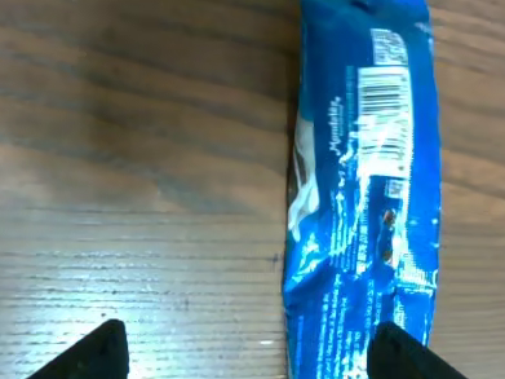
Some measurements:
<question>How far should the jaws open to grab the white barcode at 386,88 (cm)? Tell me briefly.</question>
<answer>The white barcode at 386,88 has a width of 1.8 centimetres.</answer>
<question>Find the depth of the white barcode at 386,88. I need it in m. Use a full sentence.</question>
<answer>Seen from the camera, the white barcode at 386,88 lies at a depth of 0.129 metres.</answer>
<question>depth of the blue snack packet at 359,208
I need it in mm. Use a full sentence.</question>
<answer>The z-distance from the camera to the blue snack packet at 359,208 is 138 millimetres.</answer>
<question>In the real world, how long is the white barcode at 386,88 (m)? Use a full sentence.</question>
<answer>A ruler laid along the white barcode at 386,88 would read about 0.034 metres.</answer>
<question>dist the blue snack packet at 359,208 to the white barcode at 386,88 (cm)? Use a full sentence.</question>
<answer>The distance separating the blue snack packet at 359,208 and the white barcode at 386,88 is roughly 3.9 centimetres.</answer>
